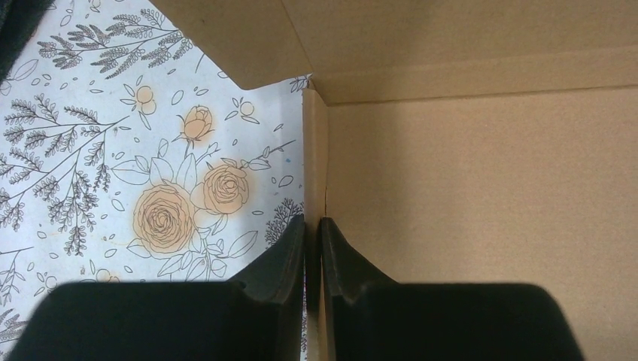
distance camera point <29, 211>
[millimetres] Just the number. 196
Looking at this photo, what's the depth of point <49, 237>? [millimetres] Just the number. 193
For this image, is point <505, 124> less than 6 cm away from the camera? nope
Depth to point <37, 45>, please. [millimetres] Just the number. 200
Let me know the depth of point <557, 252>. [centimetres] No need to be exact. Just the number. 14
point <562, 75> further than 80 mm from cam yep
